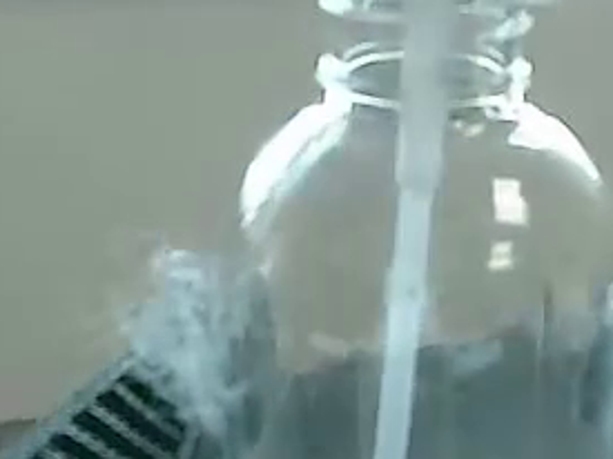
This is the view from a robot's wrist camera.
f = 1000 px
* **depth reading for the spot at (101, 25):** 17.7 inches
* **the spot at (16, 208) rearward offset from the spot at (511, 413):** 14.3 inches
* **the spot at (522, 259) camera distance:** 3.7 inches
